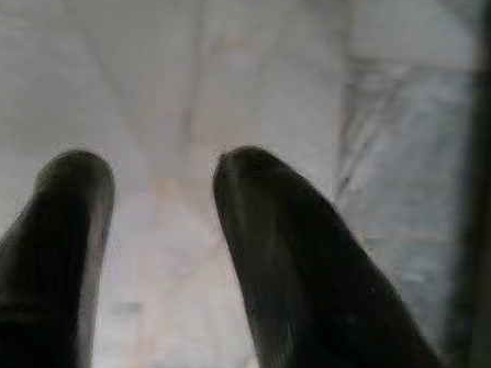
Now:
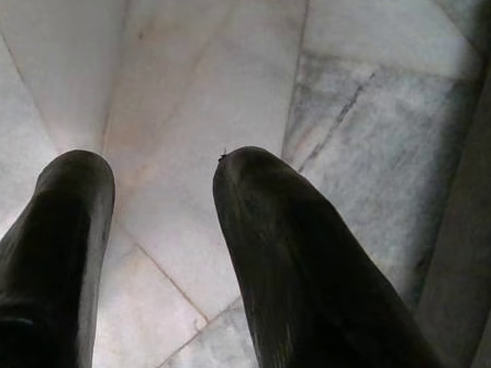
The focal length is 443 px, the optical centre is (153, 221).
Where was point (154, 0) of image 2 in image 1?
[221, 20]
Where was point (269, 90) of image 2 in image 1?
[324, 91]
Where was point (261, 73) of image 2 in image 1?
[316, 77]
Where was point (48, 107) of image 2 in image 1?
[137, 116]
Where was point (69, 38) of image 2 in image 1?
[152, 56]
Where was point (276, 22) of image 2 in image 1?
[323, 34]
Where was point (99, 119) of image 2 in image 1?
[182, 125]
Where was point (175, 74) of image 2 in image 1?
[244, 82]
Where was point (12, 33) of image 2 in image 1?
[102, 54]
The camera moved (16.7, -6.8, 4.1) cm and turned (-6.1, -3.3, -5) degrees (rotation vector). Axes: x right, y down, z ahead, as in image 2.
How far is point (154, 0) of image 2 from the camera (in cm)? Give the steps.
Match in image 1: (221, 20)
Lens distortion: small
With the camera's turn undone = (221, 20) rotated by (6.1, 3.3, 5) degrees = (273, -34)
Disparity in x = 273 − 154 = 119 px
Pixels from centre = 273 − 153 = 120 px
Depth = (focal length × move right − pixels from centre × move ahead) ÷ disparity = (443 × 16.7 − 120 × 4.1) ÷ 119 = (7398.1 − 492) ÷ 119 = 6906.1 ÷ 119 = 58.0 cm
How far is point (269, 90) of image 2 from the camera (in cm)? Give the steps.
Match in image 1: (324, 91)
Lens distortion: small
With the camera's turn undone = (324, 91) rotated by (6.1, 3.3, 5) degrees = (375, 52)
Disparity in x = 375 − 269 = 106 px
Pixels from centre = 375 − 153 = 222 px
Depth = (focal length × move right − pixels from centre × move ahead) ÷ disparity = (443 × 16.7 − 222 × 4.1) ÷ 106 = (7398.1 − 910.2) ÷ 106 = 6487.9 ÷ 106 = 61.2 cm
